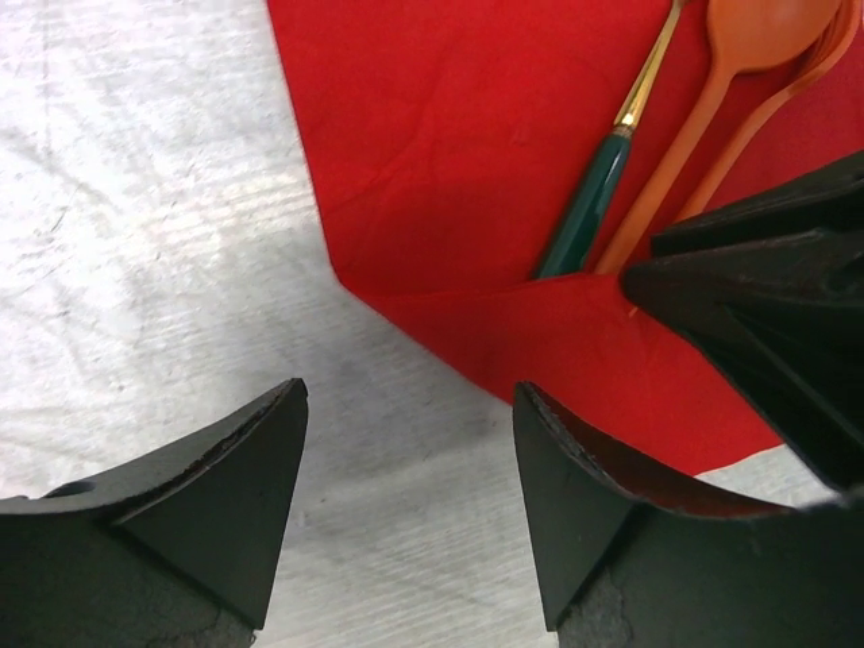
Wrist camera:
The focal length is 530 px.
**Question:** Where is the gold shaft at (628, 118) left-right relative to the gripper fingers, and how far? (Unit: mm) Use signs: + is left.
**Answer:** -68

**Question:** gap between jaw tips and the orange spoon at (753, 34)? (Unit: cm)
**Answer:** 16.1

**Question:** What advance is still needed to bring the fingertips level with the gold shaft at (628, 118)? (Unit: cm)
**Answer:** 8.0

